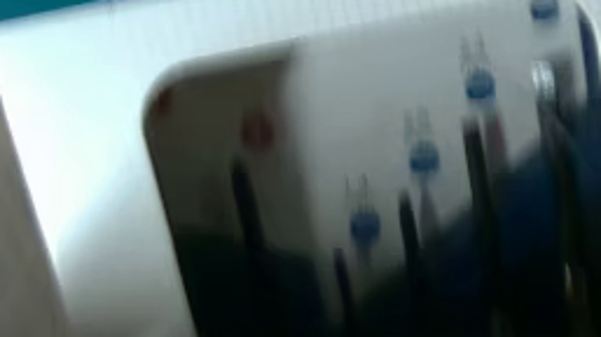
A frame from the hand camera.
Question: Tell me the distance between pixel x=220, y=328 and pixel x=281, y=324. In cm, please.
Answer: 0.7 centimetres

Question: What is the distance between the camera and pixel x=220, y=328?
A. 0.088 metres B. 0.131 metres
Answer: A

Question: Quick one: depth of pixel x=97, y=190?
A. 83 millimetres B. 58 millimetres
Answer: A

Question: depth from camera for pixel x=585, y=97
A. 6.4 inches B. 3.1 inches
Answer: B

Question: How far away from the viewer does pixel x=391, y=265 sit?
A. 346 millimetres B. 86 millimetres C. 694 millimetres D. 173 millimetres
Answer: B

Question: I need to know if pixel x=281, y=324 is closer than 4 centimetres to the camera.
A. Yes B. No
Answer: B

